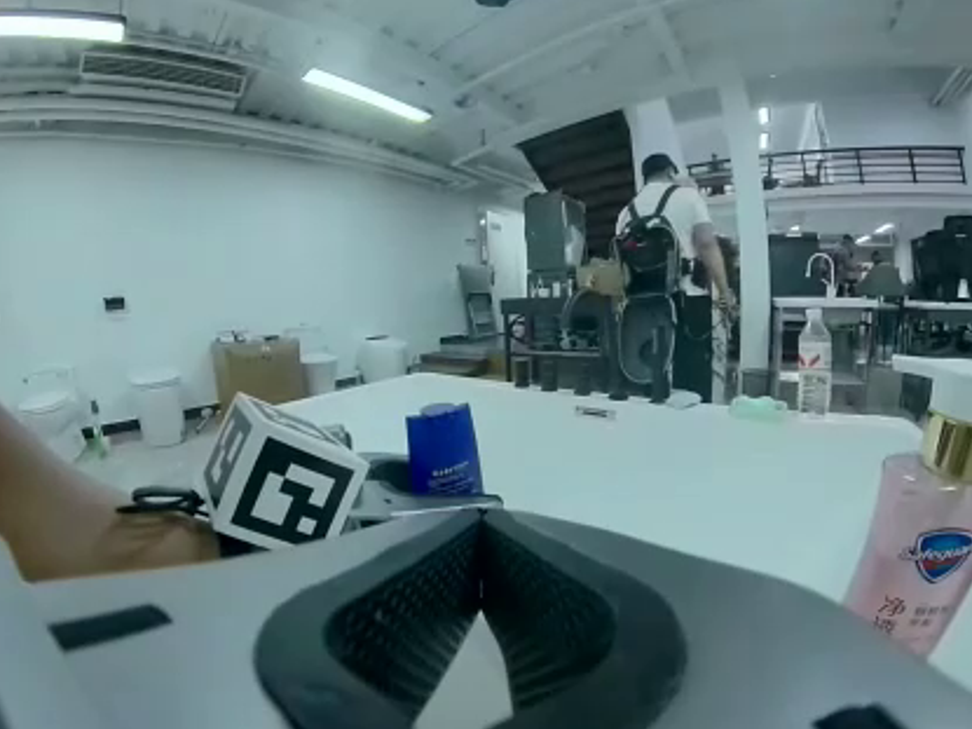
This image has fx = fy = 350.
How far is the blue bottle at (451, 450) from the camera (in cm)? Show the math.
Physical size ≈ 5.2 cm
Opposite edges: (409, 452), (477, 449)
Size in pixels = √((477 - 409)² + (452 - 449)²) = 68 px
Depth = focal length · physical size / size in pixels = 350 · 5.2 / 68 = 26.8 cm
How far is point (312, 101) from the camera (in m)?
2.735
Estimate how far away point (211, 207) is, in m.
2.614
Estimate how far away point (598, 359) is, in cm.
278.7
